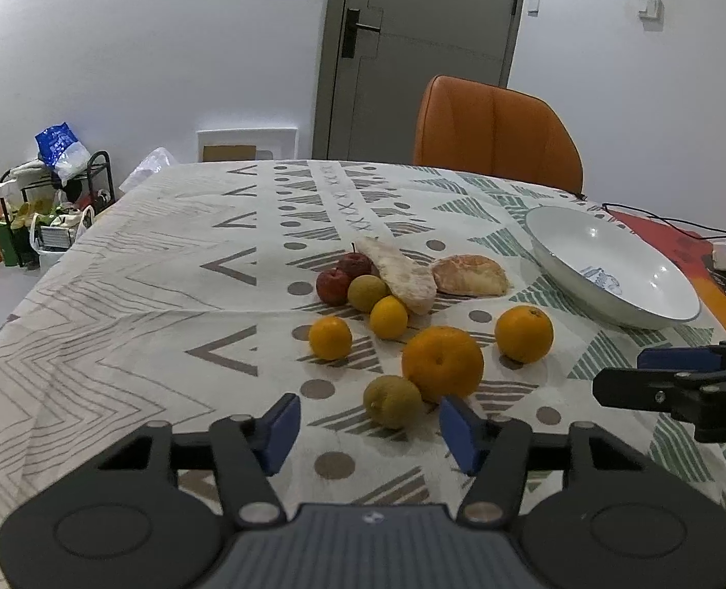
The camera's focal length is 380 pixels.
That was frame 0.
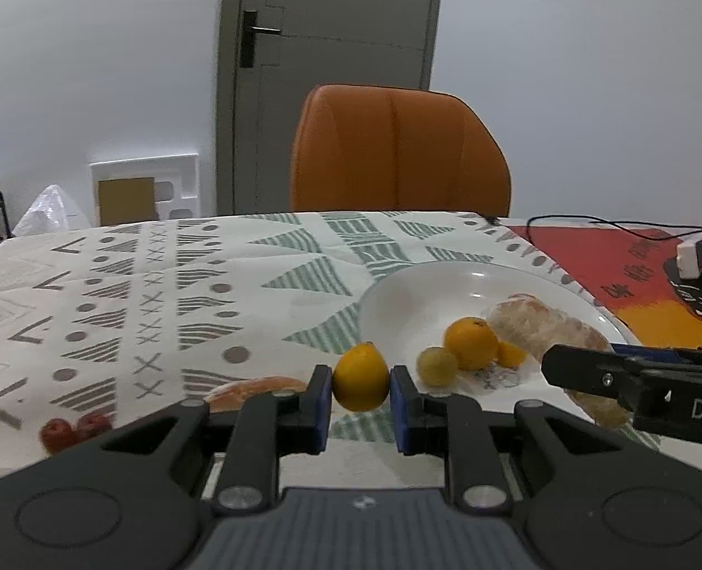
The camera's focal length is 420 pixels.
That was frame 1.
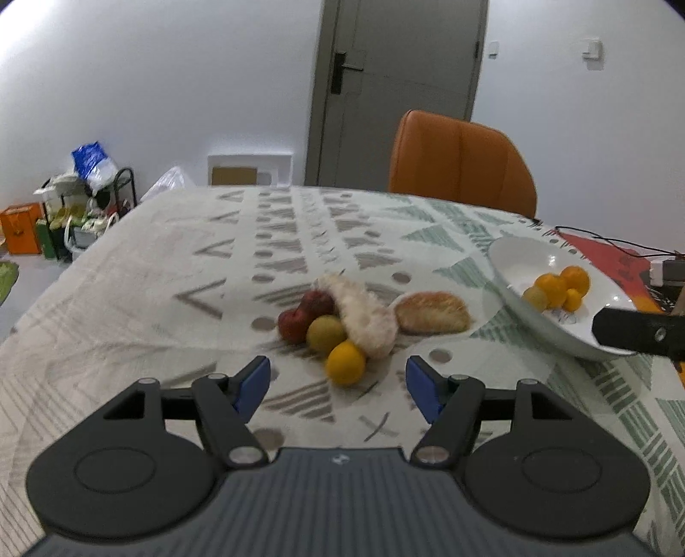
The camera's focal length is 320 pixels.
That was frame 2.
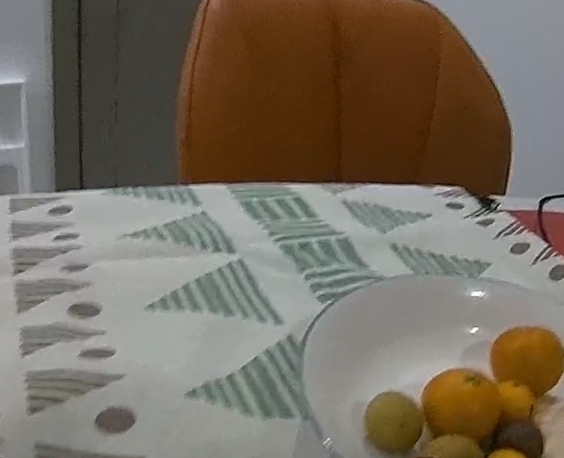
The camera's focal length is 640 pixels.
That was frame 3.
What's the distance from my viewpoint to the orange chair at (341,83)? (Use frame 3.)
Approximately 0.835 m.
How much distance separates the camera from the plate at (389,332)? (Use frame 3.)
About 0.333 m from the camera.
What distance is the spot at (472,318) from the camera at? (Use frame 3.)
0.353 m or so.
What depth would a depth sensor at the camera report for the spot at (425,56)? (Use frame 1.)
Roughly 1.584 m from the viewpoint.
